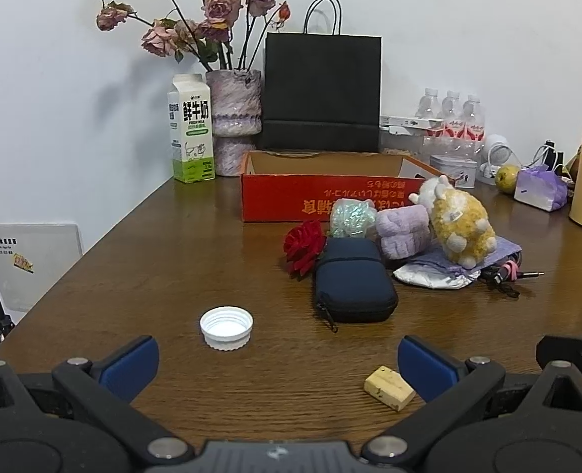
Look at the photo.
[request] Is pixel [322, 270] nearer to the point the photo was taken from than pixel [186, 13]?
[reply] Yep
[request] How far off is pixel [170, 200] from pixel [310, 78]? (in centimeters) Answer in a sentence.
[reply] I'd say 39.3 cm.
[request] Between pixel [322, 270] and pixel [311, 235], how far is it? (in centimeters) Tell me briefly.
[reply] 4.0 cm or so.
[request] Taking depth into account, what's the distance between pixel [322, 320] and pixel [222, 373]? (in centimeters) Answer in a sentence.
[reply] That's roughly 10.3 cm.
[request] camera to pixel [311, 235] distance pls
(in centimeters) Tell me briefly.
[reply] About 37.4 cm.
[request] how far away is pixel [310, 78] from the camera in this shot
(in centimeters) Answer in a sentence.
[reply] It's 75.7 cm away.
